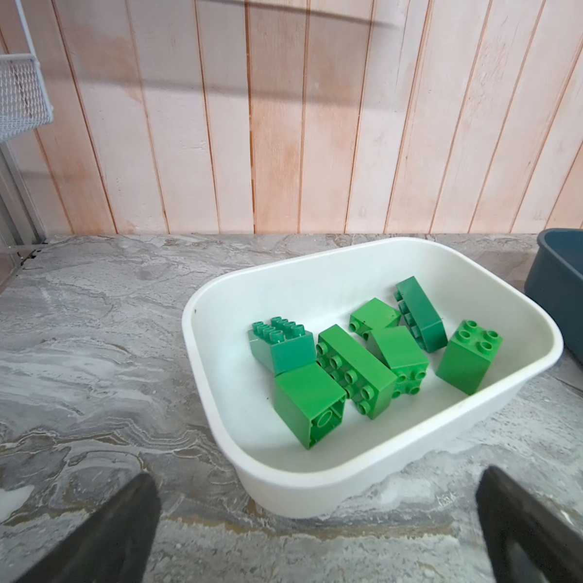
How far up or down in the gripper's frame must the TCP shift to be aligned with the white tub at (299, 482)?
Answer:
down 3.7 cm
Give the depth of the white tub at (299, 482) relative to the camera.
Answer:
13.7 cm
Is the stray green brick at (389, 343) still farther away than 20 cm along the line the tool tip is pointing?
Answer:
no
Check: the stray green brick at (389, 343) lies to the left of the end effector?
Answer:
no
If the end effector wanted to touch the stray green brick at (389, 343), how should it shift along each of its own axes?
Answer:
right 5.8 cm, then down 5.1 cm, then forward 14.7 cm
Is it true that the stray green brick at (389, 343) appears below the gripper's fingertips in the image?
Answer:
no
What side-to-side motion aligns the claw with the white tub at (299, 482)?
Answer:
left 0.6 cm
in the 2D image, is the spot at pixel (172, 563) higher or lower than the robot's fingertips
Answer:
lower
